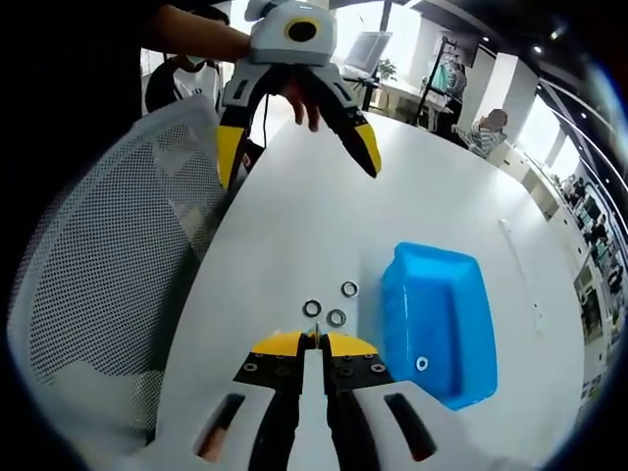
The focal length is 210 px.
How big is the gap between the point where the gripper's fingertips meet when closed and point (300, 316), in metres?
0.07

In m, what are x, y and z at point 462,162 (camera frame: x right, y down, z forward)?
(0.492, -0.260, 0.531)

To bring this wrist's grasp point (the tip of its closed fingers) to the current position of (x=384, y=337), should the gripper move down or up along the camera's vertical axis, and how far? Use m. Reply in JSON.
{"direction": "down", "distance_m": 0.038}

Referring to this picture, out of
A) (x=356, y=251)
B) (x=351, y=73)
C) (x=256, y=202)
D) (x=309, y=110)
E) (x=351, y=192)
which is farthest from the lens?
(x=351, y=73)

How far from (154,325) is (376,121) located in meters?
0.75

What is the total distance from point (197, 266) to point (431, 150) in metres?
0.66

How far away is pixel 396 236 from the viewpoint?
0.28 meters

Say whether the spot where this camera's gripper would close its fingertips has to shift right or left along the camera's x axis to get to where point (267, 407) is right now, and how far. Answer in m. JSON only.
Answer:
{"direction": "left", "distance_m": 0.018}

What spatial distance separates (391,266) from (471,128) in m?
2.44

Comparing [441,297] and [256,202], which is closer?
[441,297]

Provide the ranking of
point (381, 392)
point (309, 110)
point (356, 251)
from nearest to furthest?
point (381, 392), point (309, 110), point (356, 251)

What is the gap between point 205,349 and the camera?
156 millimetres

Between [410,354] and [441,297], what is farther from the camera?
[441,297]

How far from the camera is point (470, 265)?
0.664 feet

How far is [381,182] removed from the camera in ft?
1.16

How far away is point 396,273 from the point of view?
0.19 metres

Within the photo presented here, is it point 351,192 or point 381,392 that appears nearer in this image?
point 381,392

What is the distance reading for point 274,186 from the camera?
306mm

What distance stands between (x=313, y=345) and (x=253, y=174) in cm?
28.8

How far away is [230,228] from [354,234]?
0.16 m

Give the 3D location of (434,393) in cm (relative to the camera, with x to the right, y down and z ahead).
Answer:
(12.6, 16.4, 14.7)

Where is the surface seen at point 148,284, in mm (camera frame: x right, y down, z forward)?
(-183, 48, 169)

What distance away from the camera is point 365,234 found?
270 millimetres

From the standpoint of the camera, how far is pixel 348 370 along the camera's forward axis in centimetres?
6.8

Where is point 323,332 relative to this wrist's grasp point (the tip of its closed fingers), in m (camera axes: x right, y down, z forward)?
(0.003, 0.027, 0.061)

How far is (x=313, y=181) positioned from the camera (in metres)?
0.33

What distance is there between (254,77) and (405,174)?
1.151 feet
